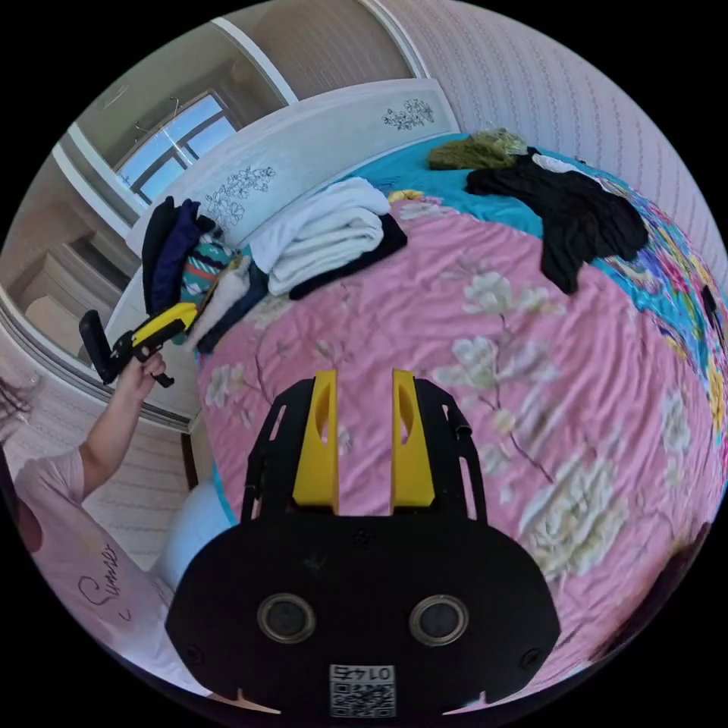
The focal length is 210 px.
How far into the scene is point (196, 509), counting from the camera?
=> The camera is 34.5 cm from point (196, 509).
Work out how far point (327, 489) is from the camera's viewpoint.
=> I'd estimate 6.1 cm.
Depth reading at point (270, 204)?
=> Roughly 71.6 cm.
